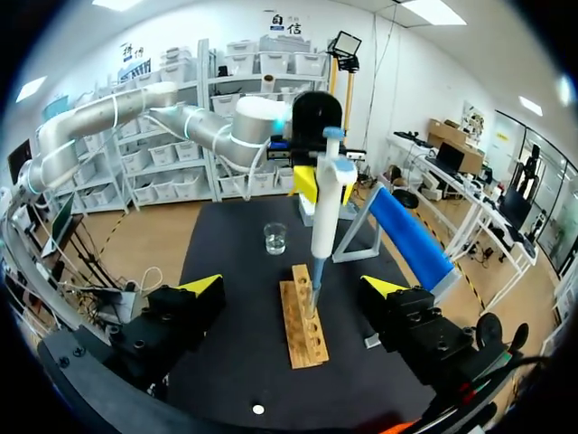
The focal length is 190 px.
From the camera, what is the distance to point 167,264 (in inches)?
53.06

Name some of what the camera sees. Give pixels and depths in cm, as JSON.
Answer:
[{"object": "rack", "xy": [303, 325], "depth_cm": 33.1}]

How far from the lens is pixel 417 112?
7.491 feet

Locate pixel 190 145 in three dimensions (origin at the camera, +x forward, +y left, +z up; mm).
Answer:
(1685, 1064, 692)

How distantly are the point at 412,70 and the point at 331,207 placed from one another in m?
3.237

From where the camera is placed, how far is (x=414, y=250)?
301 millimetres

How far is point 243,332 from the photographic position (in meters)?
0.380

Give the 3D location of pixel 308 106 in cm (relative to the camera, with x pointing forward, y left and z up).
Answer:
(21.0, -1.9, 13.1)

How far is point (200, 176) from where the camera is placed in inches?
79.07

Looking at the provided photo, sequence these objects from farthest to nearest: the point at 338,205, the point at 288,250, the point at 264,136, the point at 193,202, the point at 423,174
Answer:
the point at 423,174, the point at 193,202, the point at 288,250, the point at 264,136, the point at 338,205

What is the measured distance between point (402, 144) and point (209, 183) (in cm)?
231.9

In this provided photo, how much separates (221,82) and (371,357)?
2400mm

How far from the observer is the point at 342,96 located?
2029mm

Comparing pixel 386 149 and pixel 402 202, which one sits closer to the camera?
pixel 402 202

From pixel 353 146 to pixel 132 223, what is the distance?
313.1 centimetres

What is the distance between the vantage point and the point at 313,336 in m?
0.309

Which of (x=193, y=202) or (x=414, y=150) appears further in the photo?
(x=193, y=202)

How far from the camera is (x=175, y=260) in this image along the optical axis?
4.571ft
